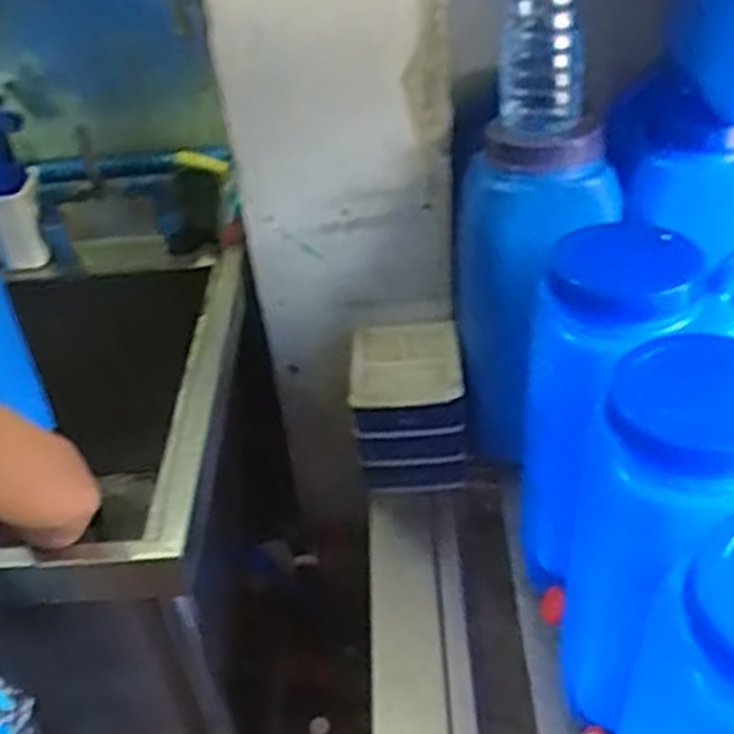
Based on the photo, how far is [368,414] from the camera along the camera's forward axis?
1056mm

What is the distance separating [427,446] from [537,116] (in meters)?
0.405

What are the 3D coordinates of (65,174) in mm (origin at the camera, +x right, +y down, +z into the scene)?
(-421, -264, 1258)

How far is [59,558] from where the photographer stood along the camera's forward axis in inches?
30.21

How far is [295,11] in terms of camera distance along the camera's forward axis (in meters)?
0.958

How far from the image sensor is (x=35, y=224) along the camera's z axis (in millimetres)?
1205

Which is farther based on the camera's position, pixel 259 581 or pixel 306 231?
pixel 259 581

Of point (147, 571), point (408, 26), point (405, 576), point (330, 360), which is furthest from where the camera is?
point (330, 360)

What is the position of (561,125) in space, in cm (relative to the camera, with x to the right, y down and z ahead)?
(19.7, -24.1, 93.0)

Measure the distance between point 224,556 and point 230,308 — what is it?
1.301 feet

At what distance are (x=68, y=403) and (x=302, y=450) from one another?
14.93 inches

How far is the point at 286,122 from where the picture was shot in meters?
1.031

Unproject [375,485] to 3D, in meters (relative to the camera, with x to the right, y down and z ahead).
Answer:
(0.011, 0.154, 1.130)

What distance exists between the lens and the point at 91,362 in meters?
1.321

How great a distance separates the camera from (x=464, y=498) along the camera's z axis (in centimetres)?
113.3

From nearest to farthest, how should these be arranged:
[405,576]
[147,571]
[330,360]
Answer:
[147,571]
[405,576]
[330,360]

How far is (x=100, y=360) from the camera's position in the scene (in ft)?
4.337

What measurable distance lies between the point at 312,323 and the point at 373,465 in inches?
8.20

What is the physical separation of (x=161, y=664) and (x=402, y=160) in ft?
2.047

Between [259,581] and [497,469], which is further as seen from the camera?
[259,581]

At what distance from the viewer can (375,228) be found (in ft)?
3.589

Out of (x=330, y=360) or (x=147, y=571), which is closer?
(x=147, y=571)

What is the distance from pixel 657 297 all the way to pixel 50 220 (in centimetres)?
83.9
